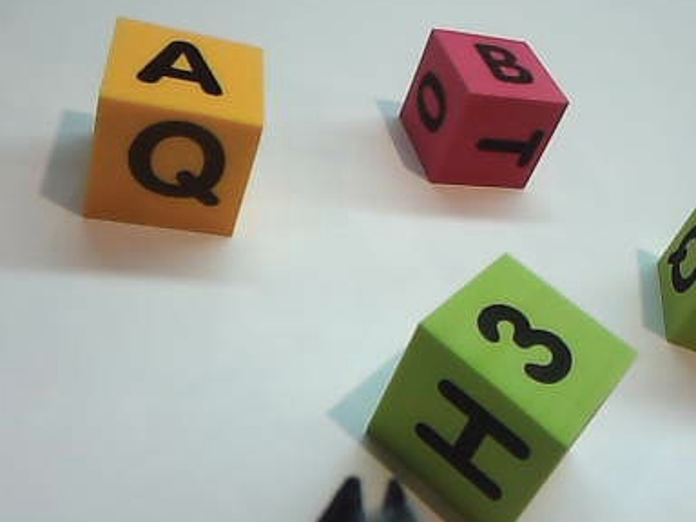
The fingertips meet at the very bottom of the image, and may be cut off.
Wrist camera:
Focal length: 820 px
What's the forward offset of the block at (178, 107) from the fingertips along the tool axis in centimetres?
17.5 cm
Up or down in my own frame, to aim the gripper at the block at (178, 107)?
down
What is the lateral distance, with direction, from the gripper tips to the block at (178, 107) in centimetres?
7.9 cm left
